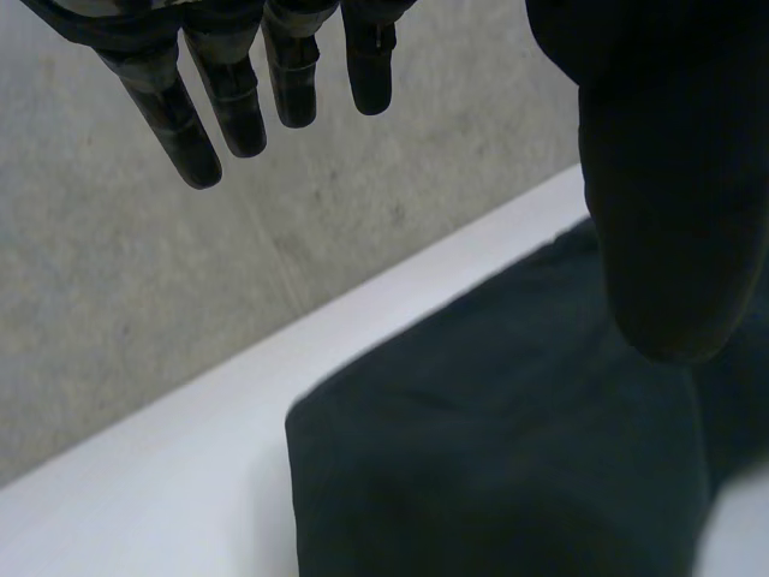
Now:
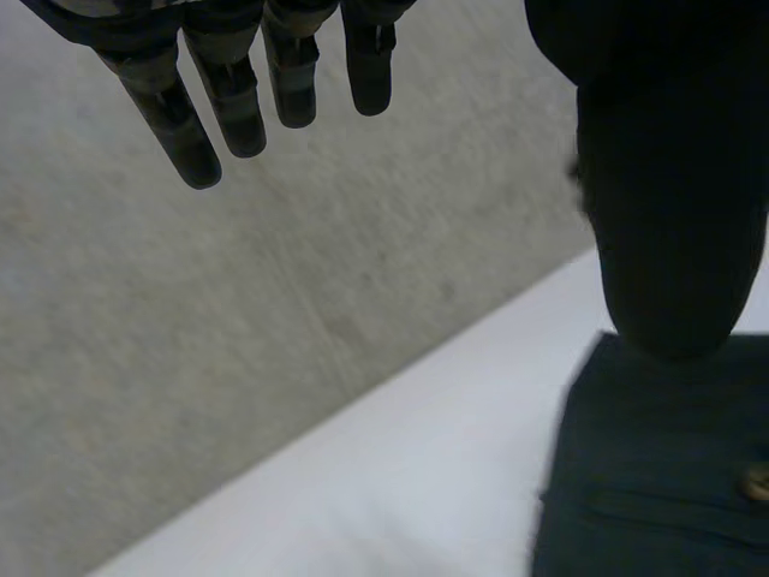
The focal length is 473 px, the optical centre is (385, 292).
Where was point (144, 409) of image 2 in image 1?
[84, 313]
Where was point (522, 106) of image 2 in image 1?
[482, 32]
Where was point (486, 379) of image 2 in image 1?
[426, 294]
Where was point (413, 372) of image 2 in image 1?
[360, 291]
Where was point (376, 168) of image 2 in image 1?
[330, 83]
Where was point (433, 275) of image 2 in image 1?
[383, 198]
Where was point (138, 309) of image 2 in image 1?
[75, 211]
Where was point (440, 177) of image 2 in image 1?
[395, 98]
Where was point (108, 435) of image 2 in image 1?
[46, 338]
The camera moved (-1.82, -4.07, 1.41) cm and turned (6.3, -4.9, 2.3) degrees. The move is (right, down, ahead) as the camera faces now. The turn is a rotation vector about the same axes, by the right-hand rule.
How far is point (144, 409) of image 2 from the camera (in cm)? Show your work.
Same point in image 1: (84, 313)
Lens distortion: small
Corrected for the turn = (84, 313) rotated by (-6.3, 4.9, -2.3) degrees = (137, 374)
Disparity in y = 374 - 409 = -35 px
Pixels from centre = 374 - 292 = 82 px
Depth = (focal length * move down - pixels from centre * move ahead) / disparity = (473 * (-4.07) - 82 * 1.41) / (-35) = (-1925.11 - 115.62) / (-35) = -2040.73 / (-35) = 58.3 cm
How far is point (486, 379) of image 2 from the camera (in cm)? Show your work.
Same point in image 1: (426, 294)
Lens distortion: small
Corrected for the turn = (426, 294) rotated by (-6.3, 4.9, -2.3) degrees = (469, 344)
Disparity in y = 344 - 379 = -35 px
Pixels from centre = 344 - 292 = 52 px
Depth = (focal length * move down - pixels from centre * move ahead) / disparity = (473 * (-4.07) - 52 * 1.41) / (-35) = (-1925.11 - 73.32) / (-35) = -1998.43 / (-35) = 57.1 cm
